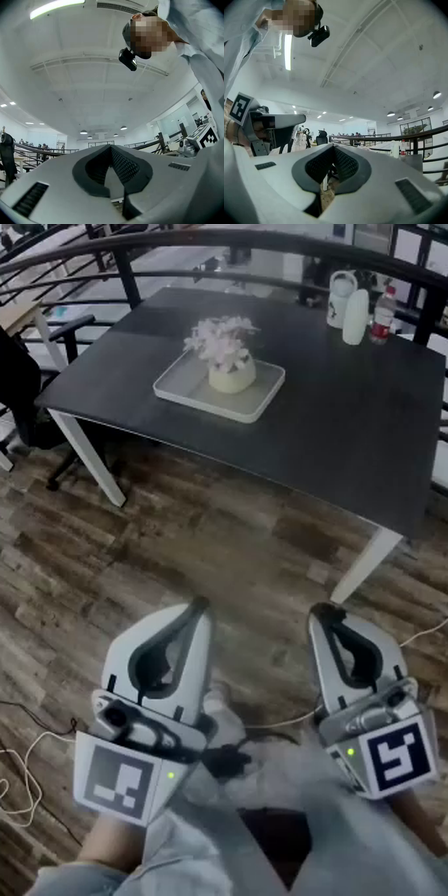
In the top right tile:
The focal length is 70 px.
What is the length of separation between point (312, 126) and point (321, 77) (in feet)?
14.252

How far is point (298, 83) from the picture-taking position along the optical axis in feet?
9.335

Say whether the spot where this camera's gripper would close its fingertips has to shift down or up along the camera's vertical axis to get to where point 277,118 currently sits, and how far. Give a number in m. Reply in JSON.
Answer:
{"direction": "up", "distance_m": 0.036}

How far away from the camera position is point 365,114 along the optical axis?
4.517 metres

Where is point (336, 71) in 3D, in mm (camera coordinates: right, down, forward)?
(21, -1763, 2577)

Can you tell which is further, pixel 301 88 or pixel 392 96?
pixel 392 96

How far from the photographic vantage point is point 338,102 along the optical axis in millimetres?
3631

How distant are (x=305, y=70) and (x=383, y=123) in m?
7.564

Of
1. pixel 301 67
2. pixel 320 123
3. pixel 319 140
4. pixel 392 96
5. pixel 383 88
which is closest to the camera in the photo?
pixel 319 140

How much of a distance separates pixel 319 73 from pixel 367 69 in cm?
206.7

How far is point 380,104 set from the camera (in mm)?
4964

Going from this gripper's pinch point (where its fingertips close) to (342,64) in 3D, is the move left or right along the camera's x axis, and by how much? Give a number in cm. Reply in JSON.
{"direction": "right", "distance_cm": 29.2}

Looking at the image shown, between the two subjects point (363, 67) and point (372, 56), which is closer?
point (372, 56)

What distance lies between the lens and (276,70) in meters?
2.023

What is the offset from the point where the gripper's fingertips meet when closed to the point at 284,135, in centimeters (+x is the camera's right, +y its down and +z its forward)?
(-13.4, 1.8, 4.5)

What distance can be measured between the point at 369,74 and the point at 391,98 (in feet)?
9.853

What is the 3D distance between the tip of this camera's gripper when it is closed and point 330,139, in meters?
3.049

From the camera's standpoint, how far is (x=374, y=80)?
9.489 feet

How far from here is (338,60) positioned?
1980 mm

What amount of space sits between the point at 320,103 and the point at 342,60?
7.081ft

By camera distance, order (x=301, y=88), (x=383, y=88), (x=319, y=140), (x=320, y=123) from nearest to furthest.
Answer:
(x=319, y=140) < (x=301, y=88) < (x=383, y=88) < (x=320, y=123)

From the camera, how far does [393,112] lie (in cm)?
342.5

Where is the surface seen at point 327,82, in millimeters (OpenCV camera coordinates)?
(-400, -1510, 3133)

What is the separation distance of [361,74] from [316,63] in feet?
6.479

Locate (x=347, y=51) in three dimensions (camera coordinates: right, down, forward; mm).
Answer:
(391, -1881, 1589)

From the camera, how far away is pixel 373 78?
9.214 ft
